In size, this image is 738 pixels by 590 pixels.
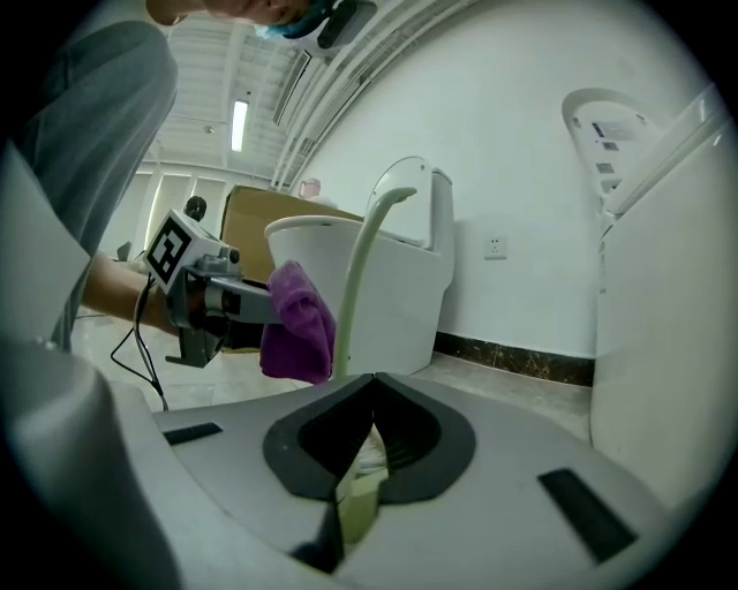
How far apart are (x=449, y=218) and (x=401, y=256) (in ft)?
0.99

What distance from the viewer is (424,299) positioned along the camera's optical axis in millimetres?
503

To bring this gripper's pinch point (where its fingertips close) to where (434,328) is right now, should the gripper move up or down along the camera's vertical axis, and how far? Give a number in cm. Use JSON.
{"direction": "down", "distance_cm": 8.0}

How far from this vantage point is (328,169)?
1.92m

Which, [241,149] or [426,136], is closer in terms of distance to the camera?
[426,136]

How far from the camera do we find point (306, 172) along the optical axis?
276.9 centimetres

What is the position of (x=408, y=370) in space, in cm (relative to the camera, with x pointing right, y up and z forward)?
(11.6, -25.4, 51.1)

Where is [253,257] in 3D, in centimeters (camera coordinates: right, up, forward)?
(-44.6, 12.0, 57.6)

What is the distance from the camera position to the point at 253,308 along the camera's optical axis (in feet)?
0.46

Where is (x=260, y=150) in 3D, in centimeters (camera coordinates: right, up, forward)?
(-230.1, 287.0, 264.3)

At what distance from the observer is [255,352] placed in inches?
22.74

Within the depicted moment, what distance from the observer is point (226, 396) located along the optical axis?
297mm

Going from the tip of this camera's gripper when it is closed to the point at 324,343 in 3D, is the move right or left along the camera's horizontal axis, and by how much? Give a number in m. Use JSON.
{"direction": "left", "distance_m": 0.038}

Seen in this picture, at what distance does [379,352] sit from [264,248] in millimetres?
566

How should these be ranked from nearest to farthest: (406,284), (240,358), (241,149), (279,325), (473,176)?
(279,325) → (406,284) → (240,358) → (473,176) → (241,149)

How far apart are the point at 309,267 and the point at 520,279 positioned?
0.64 meters

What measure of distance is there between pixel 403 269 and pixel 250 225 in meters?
0.58

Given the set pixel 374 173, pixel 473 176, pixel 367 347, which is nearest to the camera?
pixel 367 347

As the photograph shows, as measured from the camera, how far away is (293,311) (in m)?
0.14

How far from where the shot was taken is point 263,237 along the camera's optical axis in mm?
595

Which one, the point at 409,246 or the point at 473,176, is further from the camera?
the point at 473,176

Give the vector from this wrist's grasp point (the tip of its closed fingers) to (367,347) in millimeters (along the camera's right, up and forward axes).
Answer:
(-4, -86, 298)

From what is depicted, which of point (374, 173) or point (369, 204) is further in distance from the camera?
point (374, 173)

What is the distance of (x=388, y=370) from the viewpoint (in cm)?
45.4

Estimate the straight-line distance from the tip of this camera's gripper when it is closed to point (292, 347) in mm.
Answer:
93

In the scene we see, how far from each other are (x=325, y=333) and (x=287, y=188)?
4848mm

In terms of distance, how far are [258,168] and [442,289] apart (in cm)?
483.2
